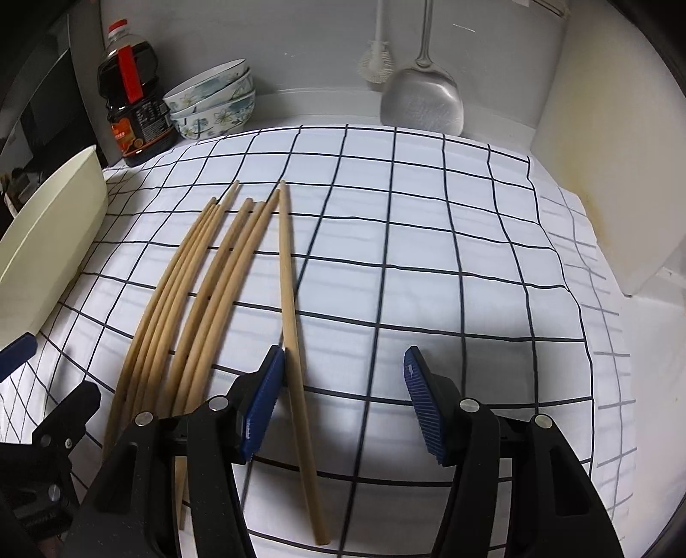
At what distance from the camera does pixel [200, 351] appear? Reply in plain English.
The camera is separated from pixel [200, 351] by 0.125 metres.
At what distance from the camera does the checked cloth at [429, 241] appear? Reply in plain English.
The camera is separated from the checked cloth at [429, 241] by 0.167 metres.
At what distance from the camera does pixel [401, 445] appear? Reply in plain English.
The camera is separated from pixel [401, 445] by 0.102 metres.
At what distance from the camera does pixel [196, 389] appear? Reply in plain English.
The camera is separated from pixel [196, 389] by 0.112 metres.
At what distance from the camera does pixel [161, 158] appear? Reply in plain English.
The camera is separated from pixel [161, 158] by 0.244 metres.
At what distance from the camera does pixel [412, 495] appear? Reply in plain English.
The camera is separated from pixel [412, 495] by 0.088 metres.
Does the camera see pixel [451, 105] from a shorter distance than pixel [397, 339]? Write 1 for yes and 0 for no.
0
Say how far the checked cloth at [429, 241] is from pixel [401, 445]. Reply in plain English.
The vector from the checked cloth at [429, 241] to pixel [401, 445] has a length of 0.125 metres.
